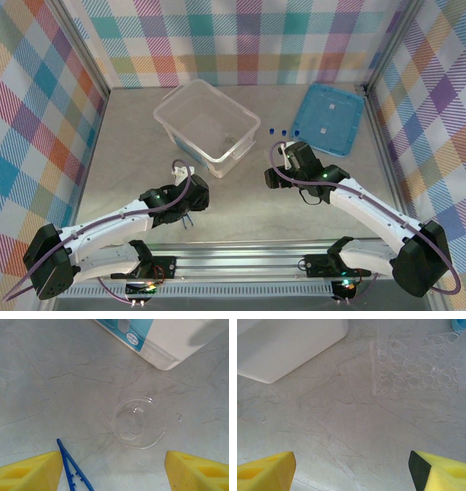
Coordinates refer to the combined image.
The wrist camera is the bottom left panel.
[request] how far is the hand from the box located at 179,344 at the finger tips
[inches]
[reply] about 5 in
[request] What's the left-right separation from the fingertips to the tweezers located at 66,466, in inches?
[reply] left by 2 in
[request] With 1 in more along my pointing direction, would I still be short of the tweezers located at 66,466? True or false?
[reply] true
